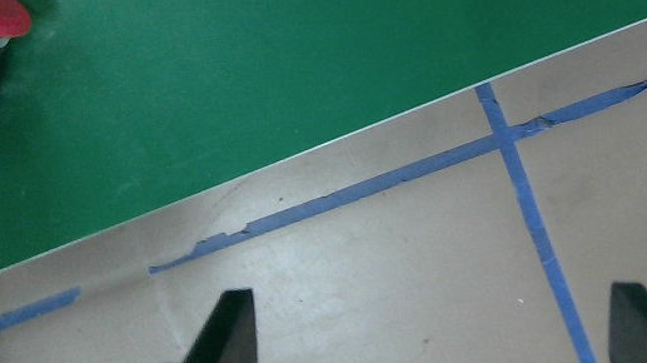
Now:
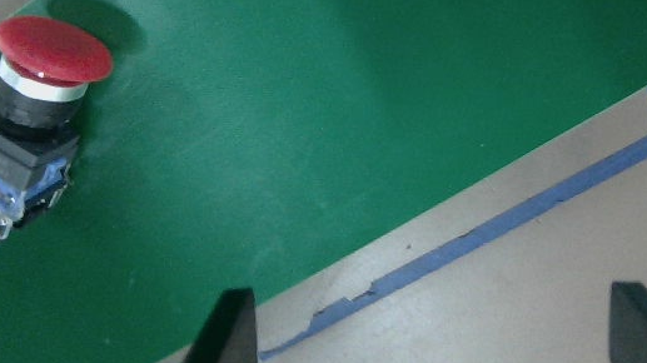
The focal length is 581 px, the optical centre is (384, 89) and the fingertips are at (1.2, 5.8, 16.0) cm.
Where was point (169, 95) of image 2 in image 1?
[72, 56]
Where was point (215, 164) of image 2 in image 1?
[100, 114]
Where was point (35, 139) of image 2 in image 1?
out of view
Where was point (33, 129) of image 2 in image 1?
out of view
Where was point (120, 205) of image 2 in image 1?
[23, 134]
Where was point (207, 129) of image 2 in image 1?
[96, 86]
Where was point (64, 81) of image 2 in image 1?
out of view
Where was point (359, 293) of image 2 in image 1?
[236, 231]
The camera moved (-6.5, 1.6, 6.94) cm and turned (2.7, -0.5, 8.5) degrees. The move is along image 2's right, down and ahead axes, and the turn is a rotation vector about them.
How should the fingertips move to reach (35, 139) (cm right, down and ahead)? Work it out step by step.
Same point in image 1: out of view, so can't triangulate
Depth by eye: about 22.5 cm
Right of the camera = (x - centre x) * depth / focal length = (35 - 384) * 22.5 / 581 = -13.5 cm
Down from the camera = (y - centre y) * depth / focal length = (139 - 89) * 22.5 / 581 = 1.9 cm
From the fingertips = (right, down, depth) - fingertips = (-13.5, 1.9, 22.5) - (1.2, 5.8, 16.0) = (-14.7, -3.9, 6.5) cm
Between the fingers? no
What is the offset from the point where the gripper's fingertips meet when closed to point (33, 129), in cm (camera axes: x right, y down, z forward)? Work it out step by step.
Same point in image 1: out of view, so can't triangulate
Depth by eye: about 22.4 cm
Right of the camera = (x - centre x) * depth / focal length = (33 - 384) * 22.4 / 581 = -13.5 cm
Down from the camera = (y - centre y) * depth / focal length = (129 - 89) * 22.4 / 581 = 1.5 cm
From the fingertips = (right, down, depth) - fingertips = (-13.5, 1.5, 22.4) - (1.2, 5.8, 16.0) = (-14.7, -4.3, 6.4) cm
Between the fingers? no
